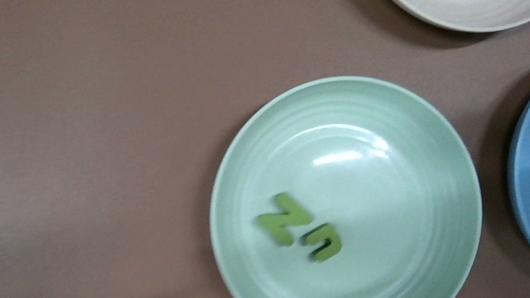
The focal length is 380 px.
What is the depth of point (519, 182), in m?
0.290
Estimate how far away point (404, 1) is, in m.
0.269
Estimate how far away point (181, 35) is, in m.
0.277
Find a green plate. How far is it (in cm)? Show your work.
Location: (347, 197)
Edge pixels: (210, 216), (480, 212)
Span in pixels = √((480 − 210)² + (216 − 212)²) = 270 px
True span ≈ 19.7 cm
Depth = focal length × true span / span in pixels = 380 × 19.7 / 270 = 27.7 cm
